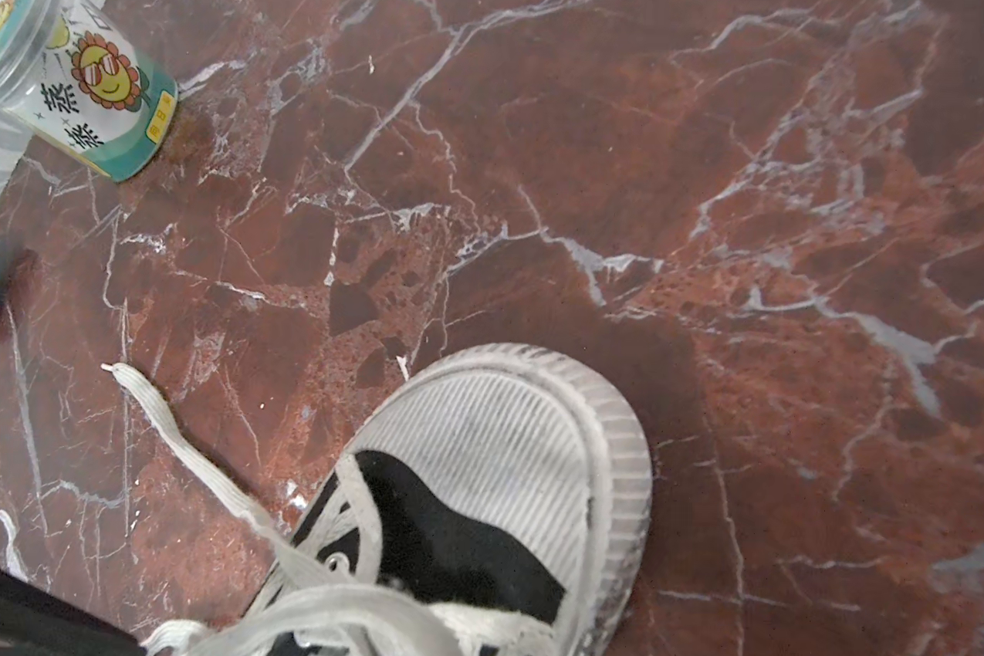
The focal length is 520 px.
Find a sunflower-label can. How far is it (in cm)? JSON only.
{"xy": [50, 64], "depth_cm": 29.7}
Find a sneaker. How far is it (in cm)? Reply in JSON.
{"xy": [457, 566], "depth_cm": 13.5}
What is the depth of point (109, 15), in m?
0.47
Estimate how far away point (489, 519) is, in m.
0.13
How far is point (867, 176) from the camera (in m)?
0.15
